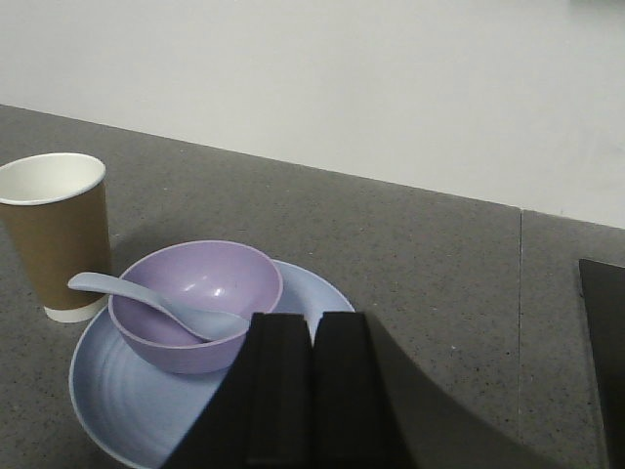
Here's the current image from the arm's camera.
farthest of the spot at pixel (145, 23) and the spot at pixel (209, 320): The spot at pixel (145, 23).
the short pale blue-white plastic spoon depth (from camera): 14.8 inches.
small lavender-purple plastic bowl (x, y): (195, 303)
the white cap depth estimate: Not visible.
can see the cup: Yes.
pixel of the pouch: Not visible.
